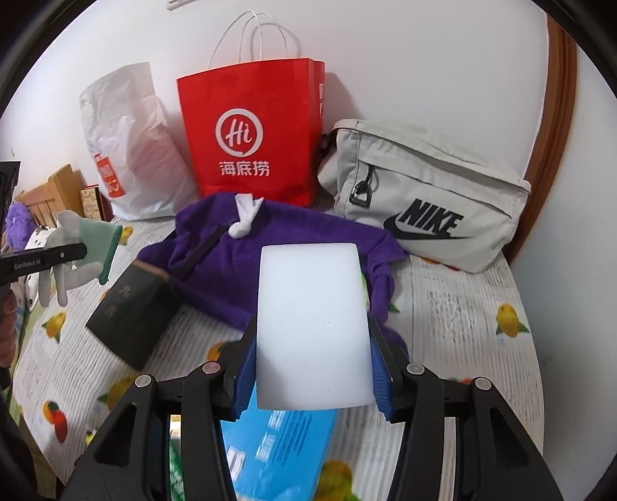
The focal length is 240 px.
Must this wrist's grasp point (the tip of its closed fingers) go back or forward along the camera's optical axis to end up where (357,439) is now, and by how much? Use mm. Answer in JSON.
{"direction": "forward", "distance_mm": 52}

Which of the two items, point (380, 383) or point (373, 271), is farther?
point (373, 271)

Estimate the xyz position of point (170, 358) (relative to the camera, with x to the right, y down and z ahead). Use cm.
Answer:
(-17.2, 11.6, 23.0)

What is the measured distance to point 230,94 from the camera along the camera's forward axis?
0.28 m

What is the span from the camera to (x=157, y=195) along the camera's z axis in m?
0.37

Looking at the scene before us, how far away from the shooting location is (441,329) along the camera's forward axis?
0.881 ft

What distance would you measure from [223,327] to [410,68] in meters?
0.52

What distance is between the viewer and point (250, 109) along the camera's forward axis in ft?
0.97

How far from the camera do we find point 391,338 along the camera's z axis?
23.6cm

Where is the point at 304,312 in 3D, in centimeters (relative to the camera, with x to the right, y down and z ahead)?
(-0.4, 2.3, 10.5)

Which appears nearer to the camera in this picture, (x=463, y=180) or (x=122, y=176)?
(x=463, y=180)

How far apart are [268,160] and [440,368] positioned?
15.23 inches

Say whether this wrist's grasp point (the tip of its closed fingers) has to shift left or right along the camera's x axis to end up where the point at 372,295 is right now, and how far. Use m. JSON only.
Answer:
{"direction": "right", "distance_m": 0.069}

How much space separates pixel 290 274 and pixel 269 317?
0.02 metres

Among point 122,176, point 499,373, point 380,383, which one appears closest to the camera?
point 380,383

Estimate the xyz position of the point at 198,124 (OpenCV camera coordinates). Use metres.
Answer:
(-0.196, -0.236, 0.320)

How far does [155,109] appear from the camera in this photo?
29.5 centimetres

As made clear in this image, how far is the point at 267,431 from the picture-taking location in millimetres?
142

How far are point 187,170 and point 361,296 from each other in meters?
0.45

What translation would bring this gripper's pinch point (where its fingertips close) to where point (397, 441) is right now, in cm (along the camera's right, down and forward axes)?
(8.2, 14.2, 4.7)

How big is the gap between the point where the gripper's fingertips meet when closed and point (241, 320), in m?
0.14

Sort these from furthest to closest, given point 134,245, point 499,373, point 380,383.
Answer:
point 134,245, point 499,373, point 380,383

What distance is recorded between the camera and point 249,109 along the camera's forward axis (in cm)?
29.6

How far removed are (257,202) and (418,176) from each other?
10.39 inches

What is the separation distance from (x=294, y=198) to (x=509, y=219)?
0.37 meters

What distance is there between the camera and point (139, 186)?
13.16 inches
